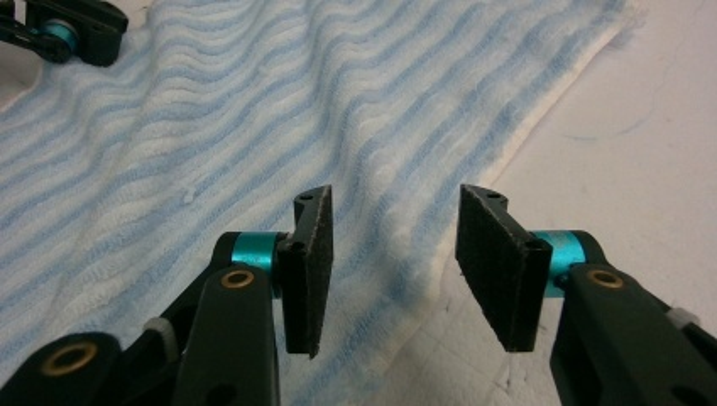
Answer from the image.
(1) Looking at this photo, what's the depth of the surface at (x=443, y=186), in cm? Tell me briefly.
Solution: About 15.1 centimetres.
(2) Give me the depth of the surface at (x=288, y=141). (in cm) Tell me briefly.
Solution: It's 17.1 centimetres away.
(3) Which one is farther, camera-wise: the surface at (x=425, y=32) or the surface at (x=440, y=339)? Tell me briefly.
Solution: The surface at (x=425, y=32), by depth.
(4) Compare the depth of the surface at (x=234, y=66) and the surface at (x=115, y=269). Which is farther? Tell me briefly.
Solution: It's the surface at (x=234, y=66).
